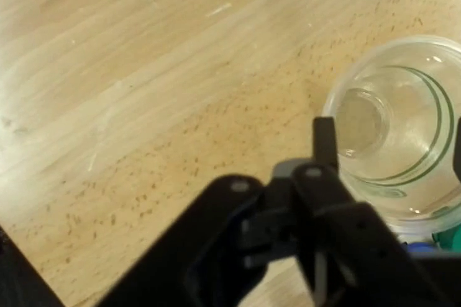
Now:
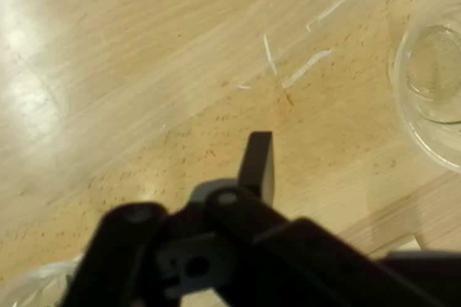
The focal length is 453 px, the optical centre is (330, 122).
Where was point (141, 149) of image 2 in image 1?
[352, 14]
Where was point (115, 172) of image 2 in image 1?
[326, 39]
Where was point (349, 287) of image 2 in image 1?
on the gripper
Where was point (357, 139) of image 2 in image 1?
out of view
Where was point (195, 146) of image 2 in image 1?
[404, 13]
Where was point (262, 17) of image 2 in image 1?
out of view
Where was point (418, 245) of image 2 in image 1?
out of view
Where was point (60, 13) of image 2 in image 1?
out of view
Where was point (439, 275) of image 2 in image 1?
on the gripper
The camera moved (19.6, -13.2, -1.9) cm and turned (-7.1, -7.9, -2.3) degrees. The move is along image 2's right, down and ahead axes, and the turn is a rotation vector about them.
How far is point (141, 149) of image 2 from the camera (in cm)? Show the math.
Same point in image 1: (352, 14)
Lens distortion: small
Without the rotation = (352, 14) rotated by (7.1, 7.9, 2.3) degrees = (423, -48)
Shift in x = 423 - 141 = 282 px
Pixels from centre = 423 - 330 = 93 px
Depth = (focal length * move right - pixels from centre * move ahead) / shift = (453 * 19.6 - 93 * (-1.9)) / 282 = (8878.8 - (-176.7)) / 282 = 9055.5 / 282 = 32.1 cm
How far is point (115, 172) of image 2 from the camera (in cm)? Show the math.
Same point in image 1: (326, 39)
Lens distortion: small
Without the rotation = (326, 39) rotated by (7.1, 7.9, 2.3) degrees = (394, -21)
Shift in x = 394 - 115 = 279 px
Pixels from centre = 394 - 330 = 64 px
Depth = (focal length * move right - pixels from centre * move ahead) / shift = (453 * 19.6 - 64 * (-1.9)) / 279 = (8878.8 - (-121.6)) / 279 = 9000.4 / 279 = 32.3 cm
